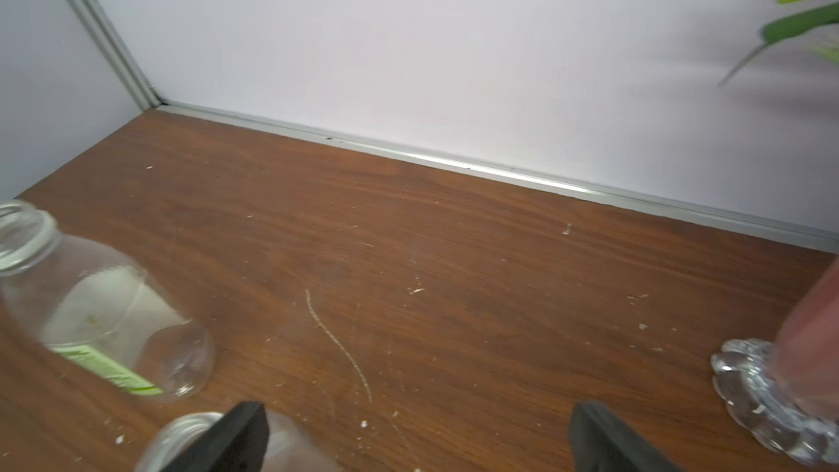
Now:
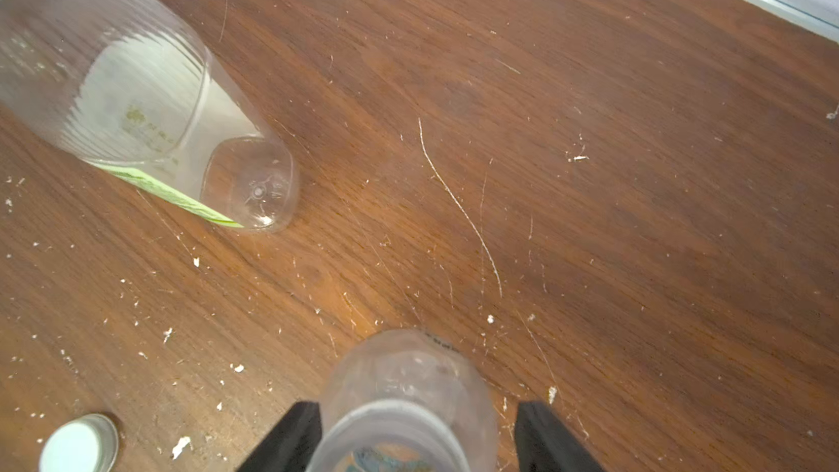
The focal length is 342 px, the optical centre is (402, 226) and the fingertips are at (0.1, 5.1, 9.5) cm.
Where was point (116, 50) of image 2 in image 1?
[86, 280]
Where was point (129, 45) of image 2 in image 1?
[94, 277]
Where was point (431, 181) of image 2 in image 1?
[315, 329]
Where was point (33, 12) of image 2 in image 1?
[48, 269]
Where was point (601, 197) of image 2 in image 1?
[435, 313]
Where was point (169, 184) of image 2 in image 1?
[104, 356]
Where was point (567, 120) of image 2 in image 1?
[407, 269]
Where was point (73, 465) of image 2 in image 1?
out of view
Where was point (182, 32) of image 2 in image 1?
[130, 264]
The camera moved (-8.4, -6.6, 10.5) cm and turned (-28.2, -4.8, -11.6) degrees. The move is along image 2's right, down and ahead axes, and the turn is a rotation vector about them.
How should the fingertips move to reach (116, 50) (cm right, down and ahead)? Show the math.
Match in image 1: (86, 280)
Lens distortion: small
Without the rotation = (86, 280) rotated by (28.2, 4.8, 11.6) degrees = (123, 45)
Parallax in x = 123 - 116 = 7 px, too small to triangulate
Depth ≈ 11.6 cm
Right of the camera ≈ -9.8 cm
Down from the camera ≈ -5.6 cm
From the fingertips = (right, down, depth) - fingertips = (-9.8, -5.6, 11.6) - (0.1, 5.1, 9.5) = (-9.9, -10.7, 2.1) cm
Between the fingers? no
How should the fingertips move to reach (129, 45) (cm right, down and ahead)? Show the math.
Match in image 1: (94, 277)
Lens distortion: small
Without the rotation = (94, 277) rotated by (28.2, 4.8, 11.6) degrees = (130, 43)
Parallax in y = 43 - 45 = -2 px, too small to triangulate
Depth ≈ 11.8 cm
Right of the camera ≈ -9.5 cm
Down from the camera ≈ -5.8 cm
From the fingertips = (right, down, depth) - fingertips = (-9.5, -5.8, 11.8) - (0.1, 5.1, 9.5) = (-9.6, -10.9, 2.3) cm
Between the fingers? no
